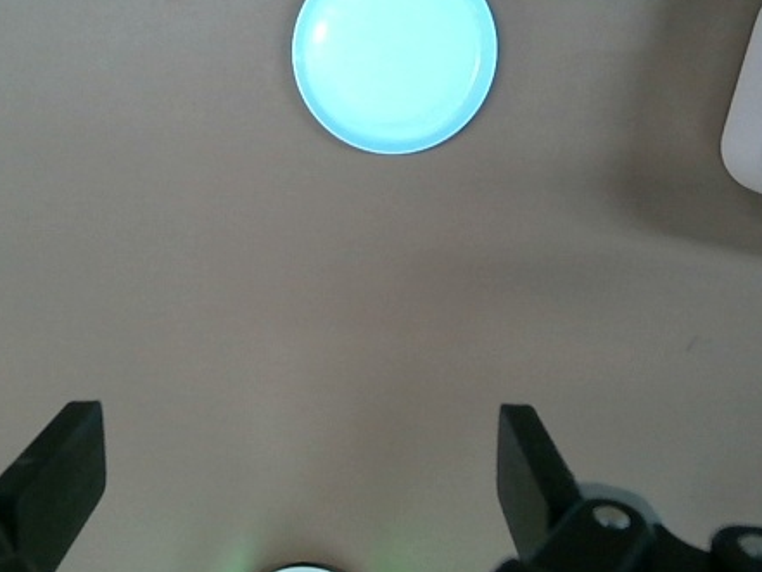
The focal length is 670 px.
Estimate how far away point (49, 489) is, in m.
0.123
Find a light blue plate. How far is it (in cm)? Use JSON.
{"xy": [396, 42], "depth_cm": 61.8}
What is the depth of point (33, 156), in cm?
65.8
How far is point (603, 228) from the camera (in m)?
0.645
